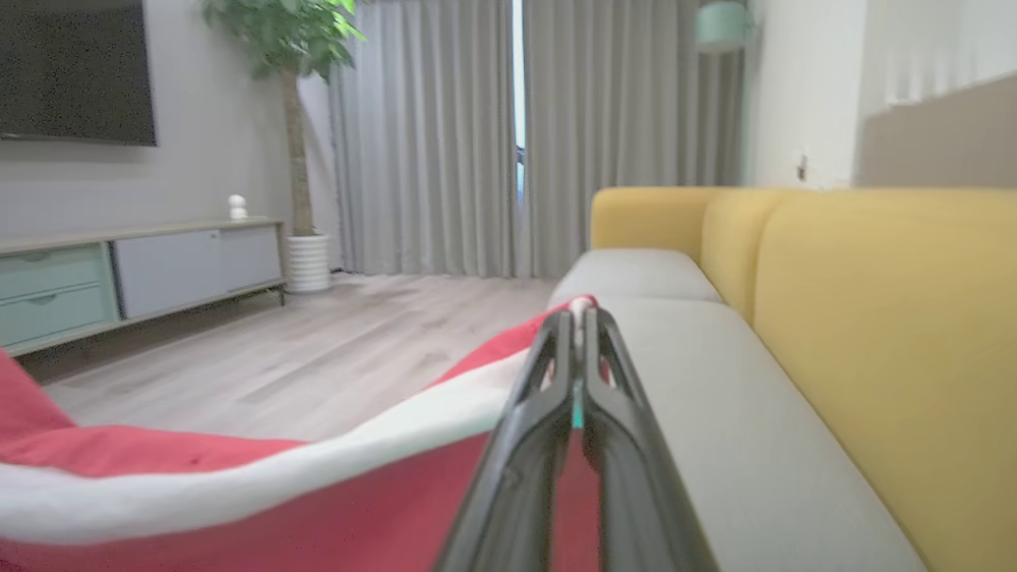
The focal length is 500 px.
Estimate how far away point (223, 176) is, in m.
2.748
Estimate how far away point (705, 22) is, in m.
2.731
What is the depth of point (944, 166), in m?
1.065
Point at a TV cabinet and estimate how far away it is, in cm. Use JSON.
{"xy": [103, 275], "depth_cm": 182.3}
